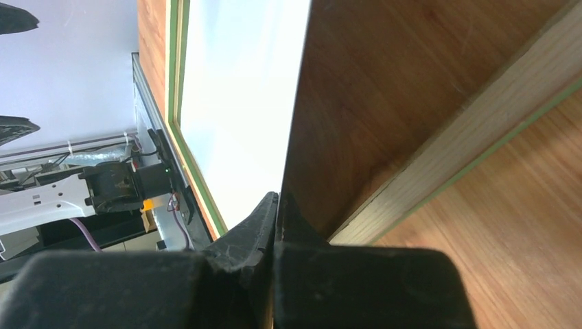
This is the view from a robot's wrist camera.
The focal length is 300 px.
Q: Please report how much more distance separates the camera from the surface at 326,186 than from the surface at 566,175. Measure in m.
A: My estimate is 0.106m.
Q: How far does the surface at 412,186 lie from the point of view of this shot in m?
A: Close to 0.131m.
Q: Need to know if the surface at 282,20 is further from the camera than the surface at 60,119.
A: no
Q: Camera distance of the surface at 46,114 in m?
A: It's 0.697m away.
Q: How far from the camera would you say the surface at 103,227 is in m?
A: Close to 4.245m.
